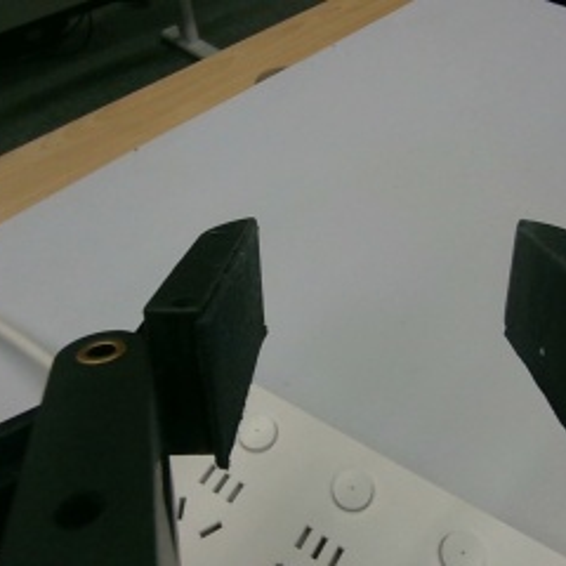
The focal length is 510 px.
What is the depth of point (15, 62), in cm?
173.0
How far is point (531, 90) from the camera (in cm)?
39.7
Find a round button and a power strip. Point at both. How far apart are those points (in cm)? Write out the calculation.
Round button: at (352, 489), depth ≈ 18.3 cm
Power strip: at (314, 503), depth ≈ 18.1 cm
Offset in the image plane ≈ 1.4 cm
Depth offset = 18.3 − 18.1 = 0.2 cm
Distance = √(offset in the image plane² + depth offset²) = √(1.4² + 0.2²) = 1.4 cm
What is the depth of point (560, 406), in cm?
9.2
